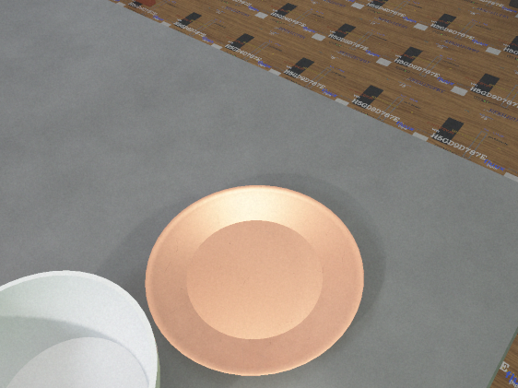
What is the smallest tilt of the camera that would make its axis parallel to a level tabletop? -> 50°
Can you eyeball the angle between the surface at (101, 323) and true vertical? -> 19°
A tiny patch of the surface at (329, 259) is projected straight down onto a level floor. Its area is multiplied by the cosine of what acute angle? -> 22°
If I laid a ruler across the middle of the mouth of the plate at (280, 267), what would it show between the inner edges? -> 15.8 centimetres
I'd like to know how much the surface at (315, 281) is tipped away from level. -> 0°
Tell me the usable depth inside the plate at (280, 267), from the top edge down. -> 1.1 centimetres
